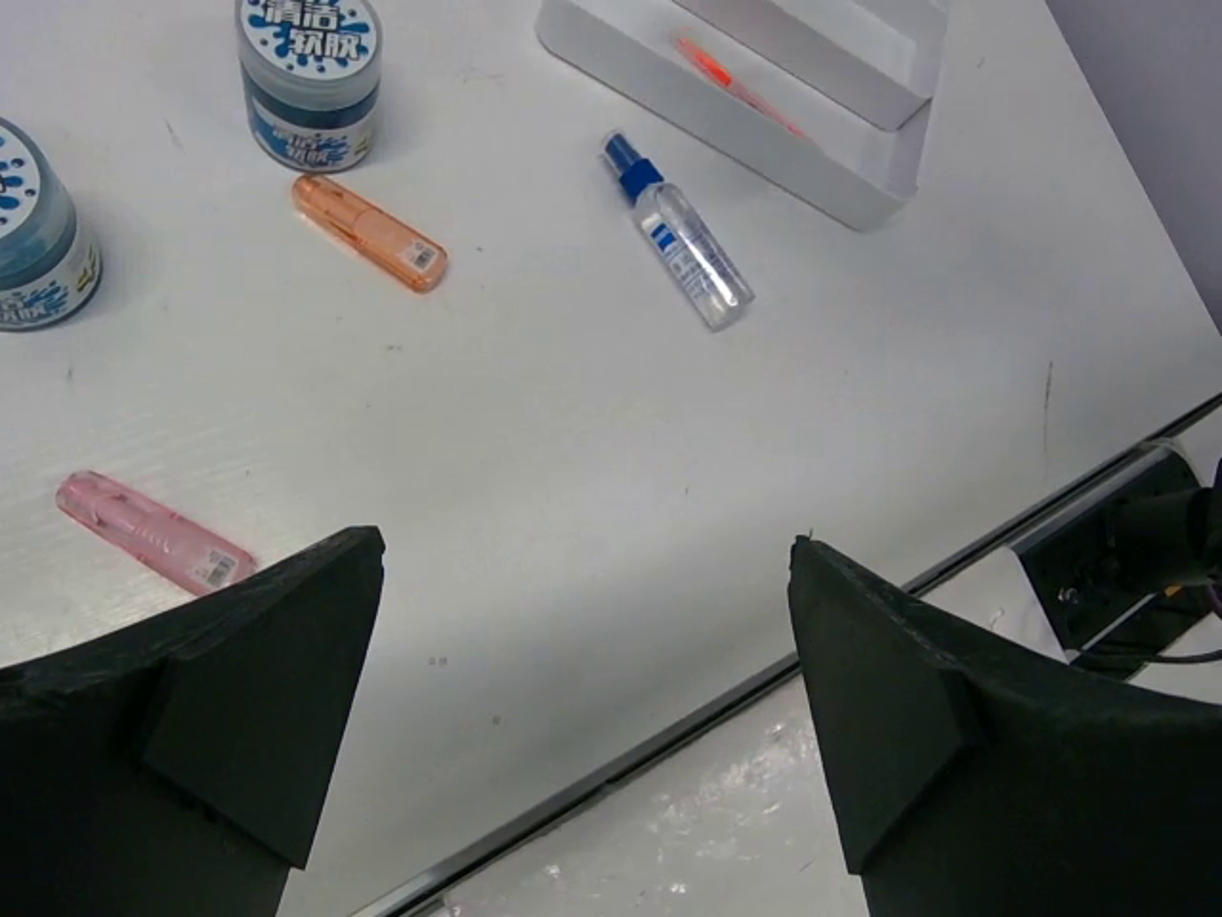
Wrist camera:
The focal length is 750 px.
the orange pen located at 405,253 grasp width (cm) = 2.4
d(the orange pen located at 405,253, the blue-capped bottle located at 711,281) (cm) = 17.3
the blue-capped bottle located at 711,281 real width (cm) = 3.2
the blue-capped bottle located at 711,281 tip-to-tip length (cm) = 13.3
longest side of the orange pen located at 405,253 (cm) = 8.7
